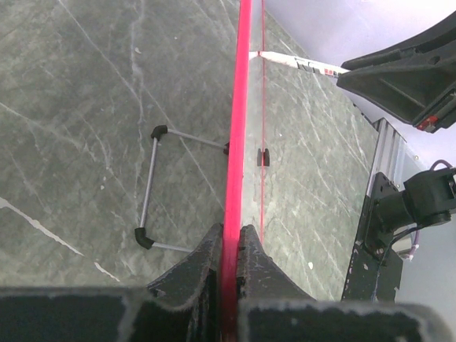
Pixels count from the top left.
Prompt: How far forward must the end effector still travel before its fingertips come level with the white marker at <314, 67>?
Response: 20.3 centimeters.

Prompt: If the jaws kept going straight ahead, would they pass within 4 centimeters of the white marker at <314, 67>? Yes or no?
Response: No.

